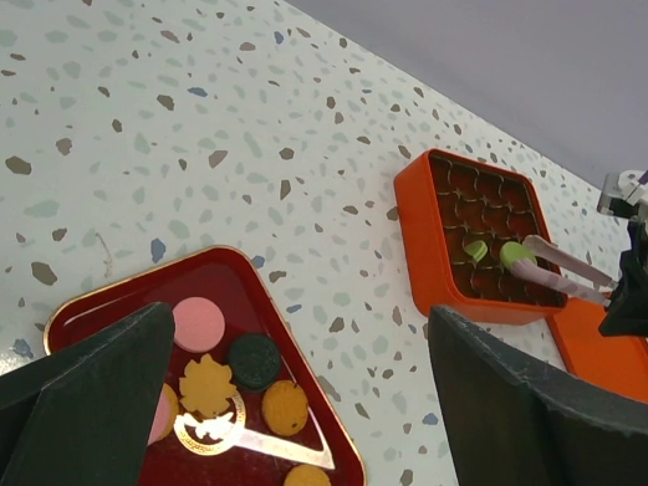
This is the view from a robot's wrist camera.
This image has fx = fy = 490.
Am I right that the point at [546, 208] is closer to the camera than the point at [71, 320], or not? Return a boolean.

false

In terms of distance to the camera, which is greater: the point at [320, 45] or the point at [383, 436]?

the point at [320, 45]

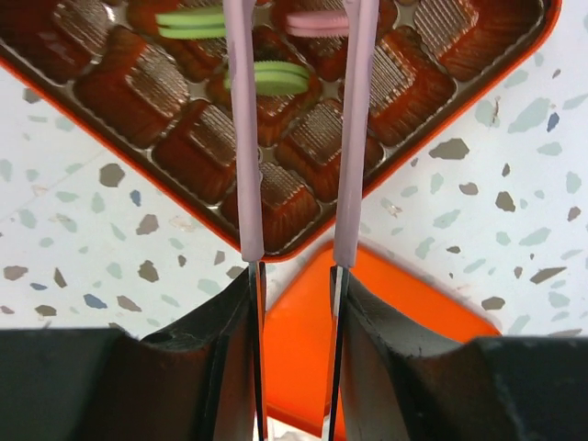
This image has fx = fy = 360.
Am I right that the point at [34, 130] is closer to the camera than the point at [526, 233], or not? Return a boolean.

true

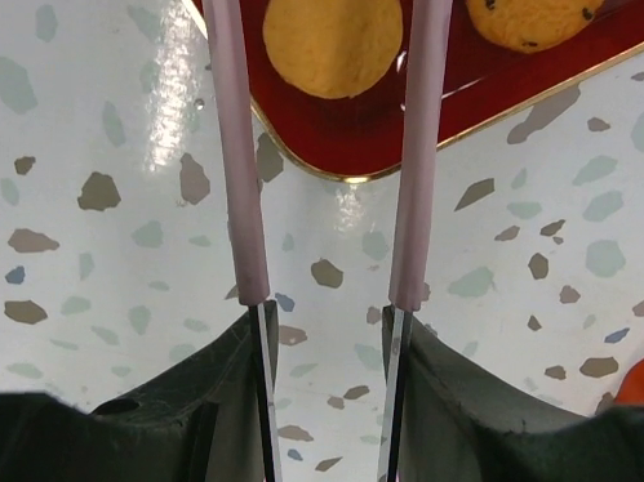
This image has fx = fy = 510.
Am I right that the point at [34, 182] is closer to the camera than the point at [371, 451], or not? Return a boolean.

true

